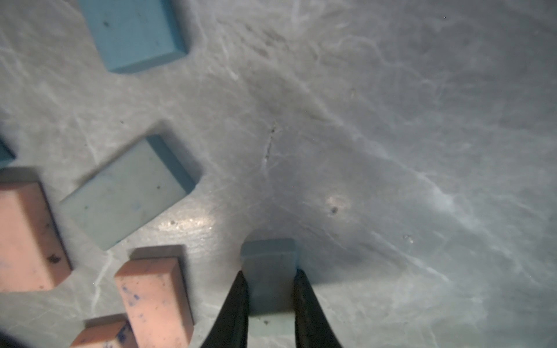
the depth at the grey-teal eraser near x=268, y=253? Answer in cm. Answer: 8.6 cm
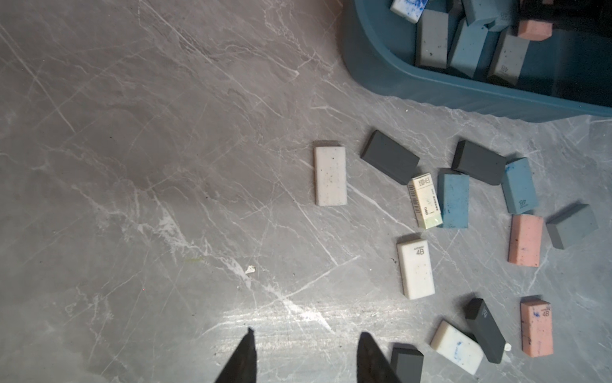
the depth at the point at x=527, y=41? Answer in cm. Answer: 24.2 cm
